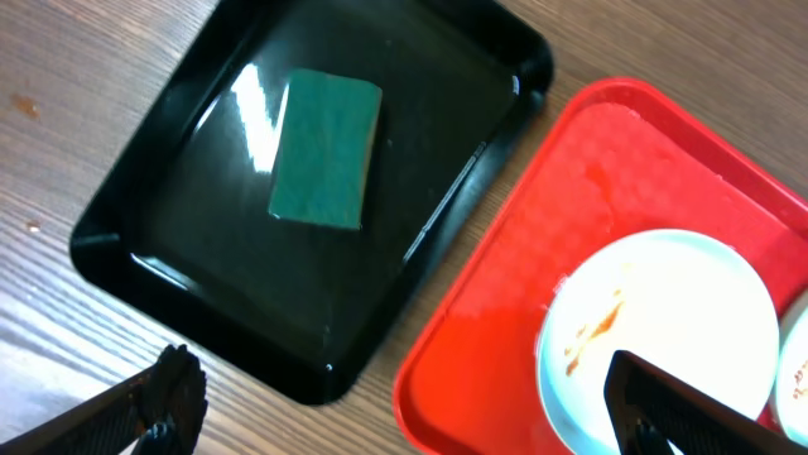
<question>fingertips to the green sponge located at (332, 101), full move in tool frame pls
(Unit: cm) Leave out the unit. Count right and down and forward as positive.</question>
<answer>(-4, -3, 18)</answer>
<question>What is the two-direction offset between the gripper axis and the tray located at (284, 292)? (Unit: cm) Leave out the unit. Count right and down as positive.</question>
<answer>(-8, 9)</answer>
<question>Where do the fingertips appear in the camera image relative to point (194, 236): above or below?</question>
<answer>below</answer>
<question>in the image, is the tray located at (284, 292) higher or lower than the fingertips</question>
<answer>higher</answer>
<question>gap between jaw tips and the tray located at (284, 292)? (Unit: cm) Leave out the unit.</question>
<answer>20</answer>
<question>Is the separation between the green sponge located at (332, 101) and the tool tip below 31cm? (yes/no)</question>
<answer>yes</answer>
